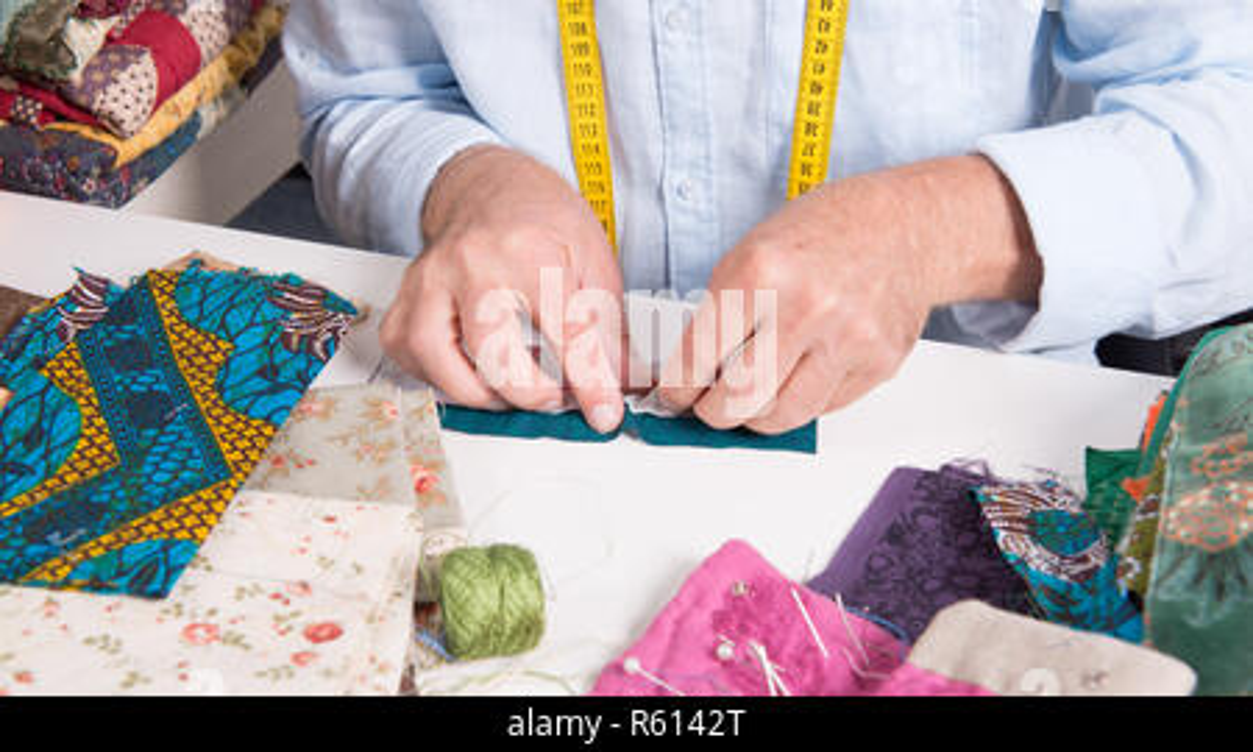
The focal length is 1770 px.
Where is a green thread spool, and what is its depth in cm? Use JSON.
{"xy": [491, 602], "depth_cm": 62.9}
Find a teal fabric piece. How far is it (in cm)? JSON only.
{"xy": [627, 427], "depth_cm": 74.3}
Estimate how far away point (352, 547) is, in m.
0.653
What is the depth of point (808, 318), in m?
0.703
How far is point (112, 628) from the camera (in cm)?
62.5
